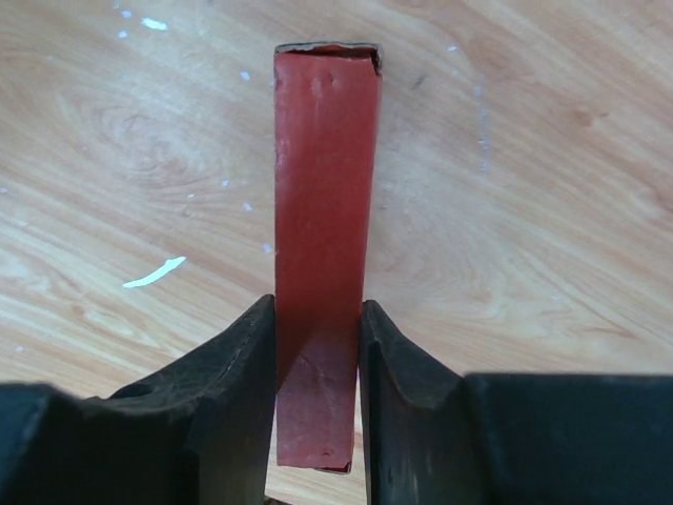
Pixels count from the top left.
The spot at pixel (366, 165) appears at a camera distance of 10.9 cm.
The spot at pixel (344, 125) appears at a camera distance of 10.6 cm.
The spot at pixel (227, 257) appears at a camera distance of 20.9 cm.
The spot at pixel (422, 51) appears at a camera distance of 17.6 cm.
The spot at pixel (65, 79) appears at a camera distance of 17.8 cm.
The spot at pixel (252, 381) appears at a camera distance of 9.4 cm.
